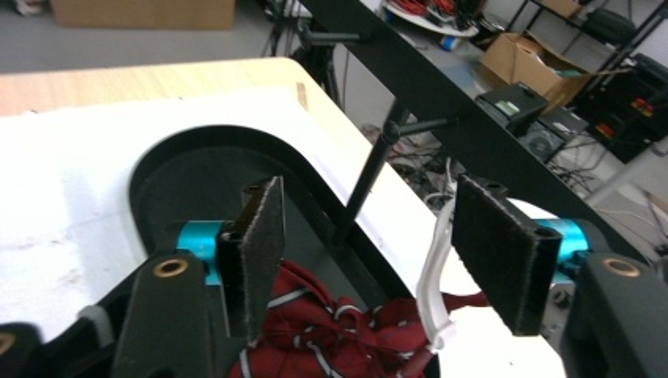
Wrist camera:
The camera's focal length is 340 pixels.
1. Depth to the white strap at (435, 276), please.
That's 14.0 cm.
2. Estimate the camera's range to the tray at (197, 169).
Looks like 32.0 cm.
3. Could you check which is nearer to the camera, the cloth at (331, 331) or the spot at pixel (41, 156)?
The cloth at (331, 331).
4. How much more remote from the camera is the spot at pixel (626, 62) than the spot at pixel (555, 144)?
Roughly 71.1 cm farther from the camera.
5. Need depth of the spot at pixel (148, 41) from the camera.
152.0 cm or so.
6. Which has the larger depth value, the spot at pixel (552, 266) or the spot at pixel (248, 43)?
The spot at pixel (248, 43) is deeper.
7. Please report the distance between the lens and the spot at pixel (526, 235).
The depth is 6.9 cm.
